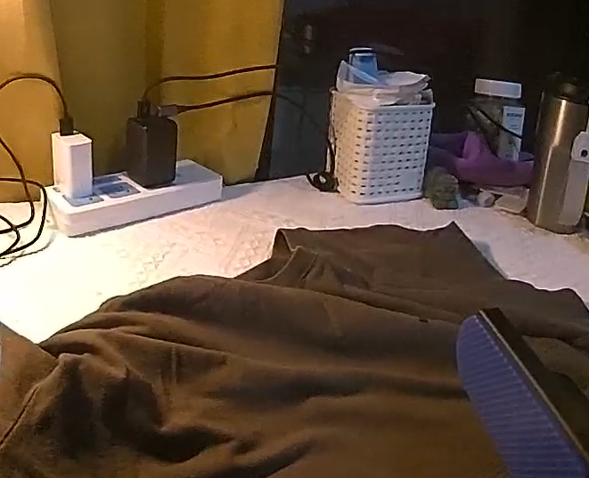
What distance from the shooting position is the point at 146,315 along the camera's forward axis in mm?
346

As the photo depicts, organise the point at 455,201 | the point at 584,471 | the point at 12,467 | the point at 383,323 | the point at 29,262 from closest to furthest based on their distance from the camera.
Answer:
1. the point at 584,471
2. the point at 12,467
3. the point at 383,323
4. the point at 29,262
5. the point at 455,201

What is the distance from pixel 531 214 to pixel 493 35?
0.595 metres

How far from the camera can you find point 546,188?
56.6cm

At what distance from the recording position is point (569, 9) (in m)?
1.029

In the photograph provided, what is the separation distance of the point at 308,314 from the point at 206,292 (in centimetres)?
7.1

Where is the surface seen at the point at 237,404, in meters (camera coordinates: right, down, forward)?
(-0.031, 0.098, 0.312)

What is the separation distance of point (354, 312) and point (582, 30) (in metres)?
0.986

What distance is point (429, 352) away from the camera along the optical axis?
1.208 ft

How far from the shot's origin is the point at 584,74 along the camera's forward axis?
3.396ft

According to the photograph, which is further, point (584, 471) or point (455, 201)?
point (455, 201)

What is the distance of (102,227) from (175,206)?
0.084 metres

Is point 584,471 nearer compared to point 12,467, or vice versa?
point 584,471

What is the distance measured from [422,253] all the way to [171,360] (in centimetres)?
26.9

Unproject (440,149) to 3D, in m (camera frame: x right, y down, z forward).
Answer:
(0.185, -0.108, 0.666)

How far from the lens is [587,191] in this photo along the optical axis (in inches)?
21.35

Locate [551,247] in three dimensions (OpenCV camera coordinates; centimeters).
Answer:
(27.6, 1.7, 54.6)

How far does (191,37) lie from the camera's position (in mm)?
542

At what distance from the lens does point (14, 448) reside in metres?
0.217

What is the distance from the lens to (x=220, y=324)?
36.4 cm

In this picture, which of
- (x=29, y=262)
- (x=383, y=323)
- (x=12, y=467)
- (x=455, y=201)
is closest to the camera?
(x=12, y=467)

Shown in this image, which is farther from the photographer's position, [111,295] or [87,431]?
[111,295]

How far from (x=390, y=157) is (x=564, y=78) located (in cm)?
21.9
